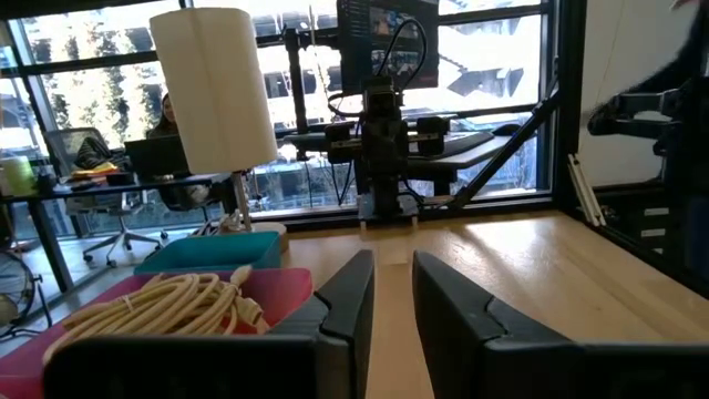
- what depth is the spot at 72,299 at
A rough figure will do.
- 2.48 m
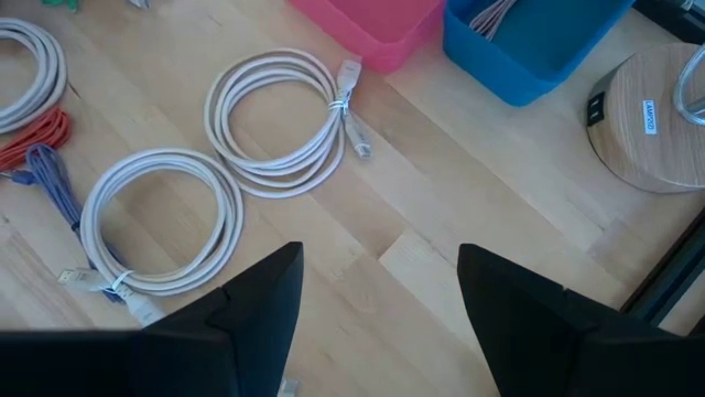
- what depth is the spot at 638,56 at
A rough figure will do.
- 0.34 m
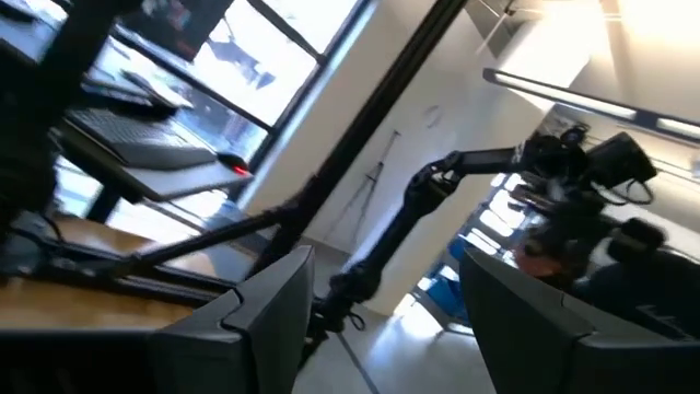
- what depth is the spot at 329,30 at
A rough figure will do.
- 3.39 m
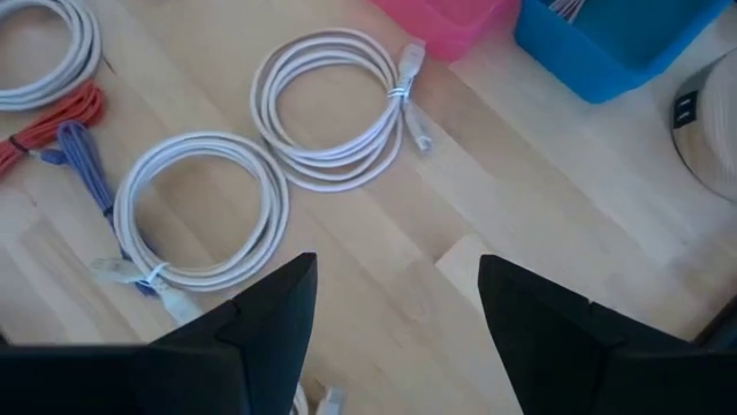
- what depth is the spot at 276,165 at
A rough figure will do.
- 0.34 m
